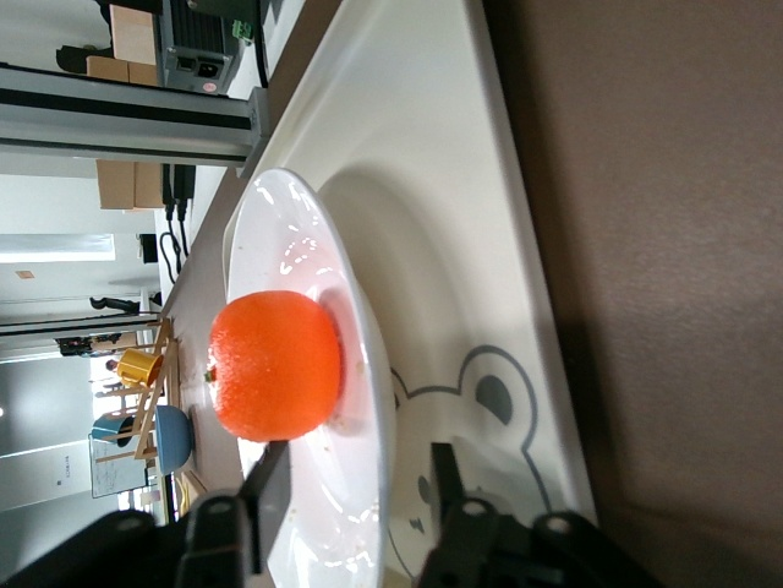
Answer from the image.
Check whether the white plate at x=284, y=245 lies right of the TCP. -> no
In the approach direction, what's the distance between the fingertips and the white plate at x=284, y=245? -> 10.5 cm
